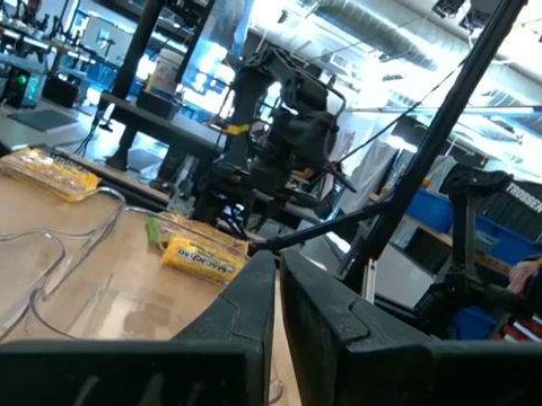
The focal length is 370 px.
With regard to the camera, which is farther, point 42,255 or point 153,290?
point 153,290

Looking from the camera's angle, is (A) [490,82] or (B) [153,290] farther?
(A) [490,82]

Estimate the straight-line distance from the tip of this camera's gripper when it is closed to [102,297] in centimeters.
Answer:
35.3

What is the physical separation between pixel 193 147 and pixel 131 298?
0.730 m

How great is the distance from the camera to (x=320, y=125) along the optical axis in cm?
57.4

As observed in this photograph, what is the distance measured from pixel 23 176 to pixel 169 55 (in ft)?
2.869

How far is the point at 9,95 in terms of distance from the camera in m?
3.788

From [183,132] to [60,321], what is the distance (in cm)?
84.3

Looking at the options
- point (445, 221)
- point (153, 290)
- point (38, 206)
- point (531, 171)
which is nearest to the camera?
point (153, 290)

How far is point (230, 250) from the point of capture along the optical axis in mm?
619

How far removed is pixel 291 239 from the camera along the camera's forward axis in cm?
83.1

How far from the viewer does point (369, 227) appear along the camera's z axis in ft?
2.907

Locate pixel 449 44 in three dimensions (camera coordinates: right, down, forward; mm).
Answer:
(2006, -1789, 4265)

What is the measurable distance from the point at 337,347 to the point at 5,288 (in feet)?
1.272

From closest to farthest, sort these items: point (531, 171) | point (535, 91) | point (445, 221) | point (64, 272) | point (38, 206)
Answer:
point (64, 272)
point (38, 206)
point (445, 221)
point (535, 91)
point (531, 171)

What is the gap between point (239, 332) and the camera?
6.0cm

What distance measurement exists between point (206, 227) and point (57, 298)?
35.0 centimetres

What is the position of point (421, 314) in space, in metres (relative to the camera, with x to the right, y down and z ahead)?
(0.374, 0.278, 0.937)

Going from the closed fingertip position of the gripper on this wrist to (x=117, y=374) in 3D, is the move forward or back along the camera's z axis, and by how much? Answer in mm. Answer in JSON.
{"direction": "back", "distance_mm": 76}

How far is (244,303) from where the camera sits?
2.75 inches

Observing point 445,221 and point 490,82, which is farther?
point 490,82

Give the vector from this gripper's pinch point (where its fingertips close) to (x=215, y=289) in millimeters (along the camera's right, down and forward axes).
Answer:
(-87, 110, 434)

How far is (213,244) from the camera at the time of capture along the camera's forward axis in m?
0.608

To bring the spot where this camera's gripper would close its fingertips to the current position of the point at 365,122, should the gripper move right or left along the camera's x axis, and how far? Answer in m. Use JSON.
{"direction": "right", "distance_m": 1.254}

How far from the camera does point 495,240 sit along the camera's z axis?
2604mm

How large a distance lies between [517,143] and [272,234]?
518.2cm

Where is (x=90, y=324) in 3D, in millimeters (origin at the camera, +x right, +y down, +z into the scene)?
(-178, 120, 346)
